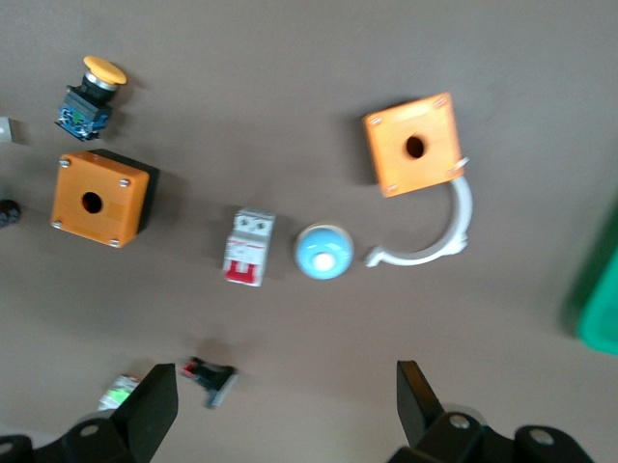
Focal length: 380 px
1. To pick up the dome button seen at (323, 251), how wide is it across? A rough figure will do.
Probably around 65 millimetres.
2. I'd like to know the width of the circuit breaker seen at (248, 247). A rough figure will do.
It's about 42 millimetres across.
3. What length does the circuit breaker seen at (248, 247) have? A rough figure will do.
I'd say 80 millimetres.
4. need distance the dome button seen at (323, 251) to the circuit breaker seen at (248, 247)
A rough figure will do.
Roughly 81 millimetres in a straight line.
